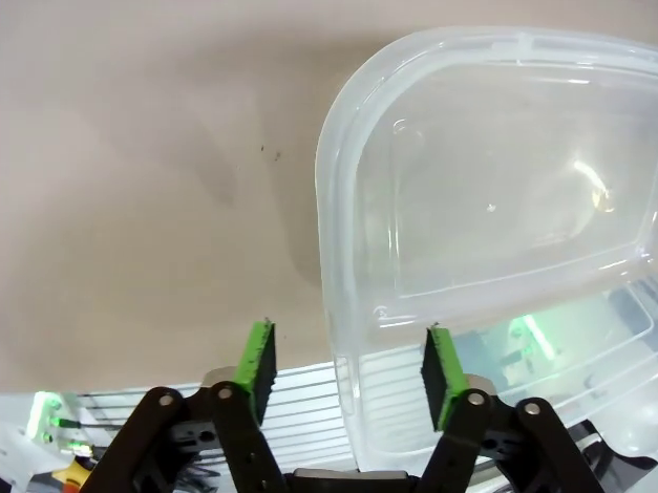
Query: Which is nearest the camera out of the spot at 344,36 and the spot at 472,297?
Result: spot at 344,36
Query: If I'm looking through this camera, how far away is the spot at 64,191? (in inches) Number only.
Result: 6.6
Query: If I'm looking through this camera, how far away is the spot at 246,371? (in inches) Number only.
Result: 4.5
Query: What distance is the spot at 511,12 from the camera at? (in inches) Number only.
Result: 6.1
Query: Tell me the distance from the viewpoint to the spot at 149,294. (in inches) Number only.
Result: 8.2
